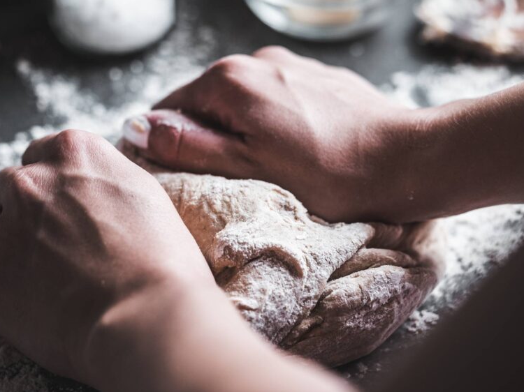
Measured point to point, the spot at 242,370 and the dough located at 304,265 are 9.2 cm apart.
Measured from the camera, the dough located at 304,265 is 47.1 cm away.
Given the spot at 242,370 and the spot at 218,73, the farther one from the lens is the spot at 218,73.
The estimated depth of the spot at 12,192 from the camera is 48.1 cm.
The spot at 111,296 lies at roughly 43.2 cm from the camera.
